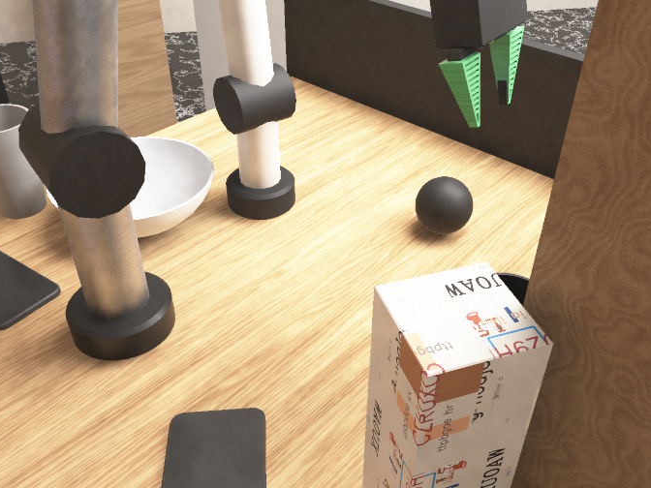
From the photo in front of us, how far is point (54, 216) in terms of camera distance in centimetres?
78.0

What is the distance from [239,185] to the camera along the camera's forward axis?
77.0 centimetres

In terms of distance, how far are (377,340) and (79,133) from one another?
0.869 feet

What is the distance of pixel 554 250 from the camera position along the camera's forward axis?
32.7cm

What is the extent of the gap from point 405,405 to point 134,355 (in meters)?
0.328

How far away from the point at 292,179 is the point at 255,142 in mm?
75

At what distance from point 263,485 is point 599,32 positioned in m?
0.382

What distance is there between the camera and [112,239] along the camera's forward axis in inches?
21.42

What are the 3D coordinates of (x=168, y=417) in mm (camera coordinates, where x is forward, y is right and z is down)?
(548, -130, 144)

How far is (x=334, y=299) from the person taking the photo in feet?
2.177

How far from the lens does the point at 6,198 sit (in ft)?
2.477

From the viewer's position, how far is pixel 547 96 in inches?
31.58

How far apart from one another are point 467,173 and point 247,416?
47.0 cm

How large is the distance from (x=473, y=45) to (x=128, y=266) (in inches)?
13.38

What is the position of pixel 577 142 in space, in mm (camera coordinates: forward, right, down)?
(293, 114, -46)

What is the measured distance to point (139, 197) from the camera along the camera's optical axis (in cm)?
80.6

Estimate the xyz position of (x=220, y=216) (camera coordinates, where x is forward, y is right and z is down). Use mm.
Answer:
(780, -124, -33)

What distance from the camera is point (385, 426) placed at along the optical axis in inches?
15.41
